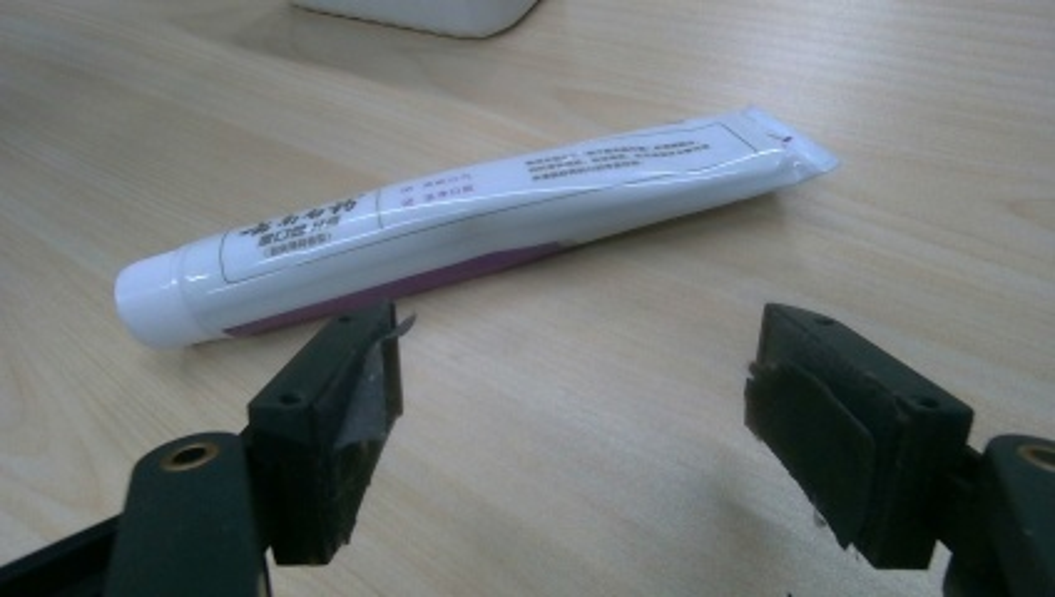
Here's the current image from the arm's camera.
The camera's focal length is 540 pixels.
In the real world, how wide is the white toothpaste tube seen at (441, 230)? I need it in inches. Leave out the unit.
1.2
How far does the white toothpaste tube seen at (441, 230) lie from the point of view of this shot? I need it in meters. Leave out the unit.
0.146
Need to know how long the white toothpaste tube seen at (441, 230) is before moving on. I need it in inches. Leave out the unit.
7.7
